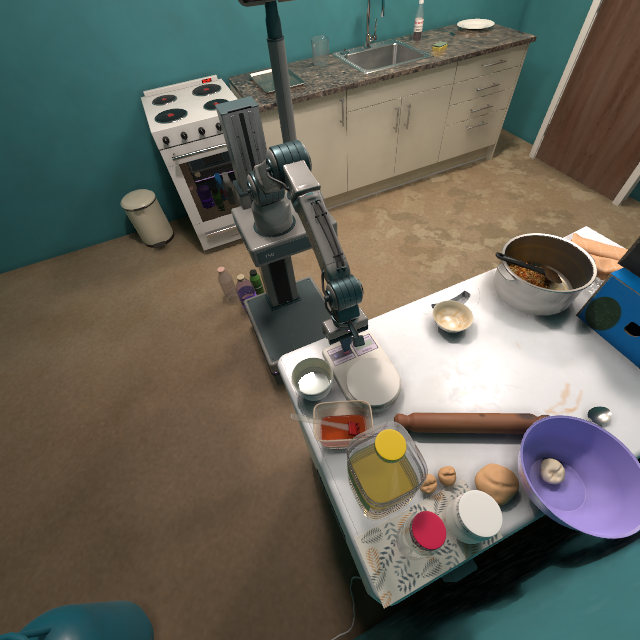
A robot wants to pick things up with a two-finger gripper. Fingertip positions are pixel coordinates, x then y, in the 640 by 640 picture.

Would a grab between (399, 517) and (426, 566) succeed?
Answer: No

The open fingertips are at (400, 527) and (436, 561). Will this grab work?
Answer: Yes

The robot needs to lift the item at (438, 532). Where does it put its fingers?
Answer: [[411, 509], [440, 555]]

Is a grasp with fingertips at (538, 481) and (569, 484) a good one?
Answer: No

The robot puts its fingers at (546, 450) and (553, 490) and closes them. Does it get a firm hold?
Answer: No

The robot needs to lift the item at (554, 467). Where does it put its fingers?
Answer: [[533, 473], [567, 472]]

